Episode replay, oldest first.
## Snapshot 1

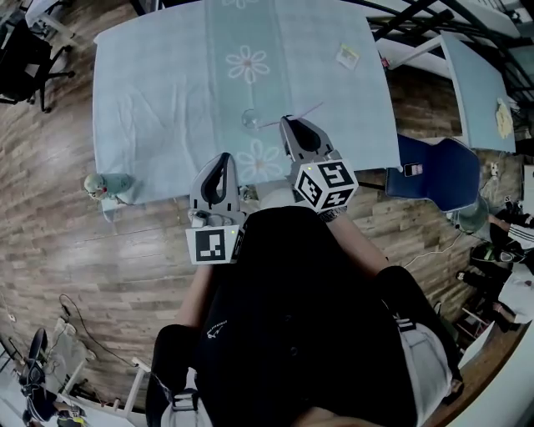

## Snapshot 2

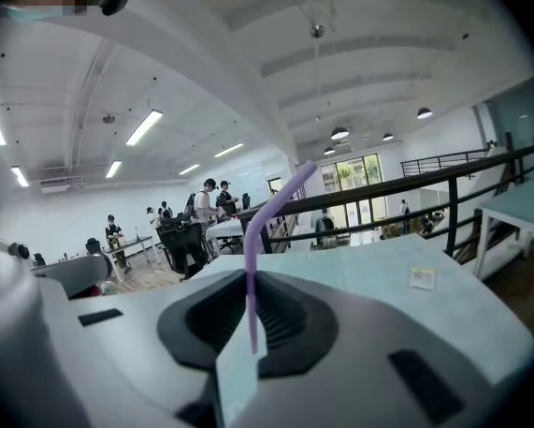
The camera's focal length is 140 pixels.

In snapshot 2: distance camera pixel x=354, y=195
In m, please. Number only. 0.8
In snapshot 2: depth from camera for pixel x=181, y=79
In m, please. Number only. 1.7
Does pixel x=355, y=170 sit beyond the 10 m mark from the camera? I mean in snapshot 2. No
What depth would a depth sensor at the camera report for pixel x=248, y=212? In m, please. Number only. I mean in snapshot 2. 1.0
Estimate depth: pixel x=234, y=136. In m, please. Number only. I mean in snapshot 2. 4.9
